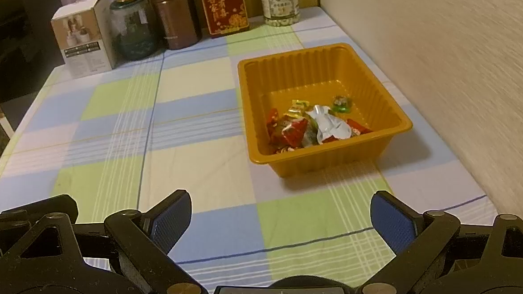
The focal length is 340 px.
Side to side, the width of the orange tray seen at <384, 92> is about 8.4 inches.
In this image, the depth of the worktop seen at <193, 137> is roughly 21.6 inches.
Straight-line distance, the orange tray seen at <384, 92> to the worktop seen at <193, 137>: 12.5 inches.
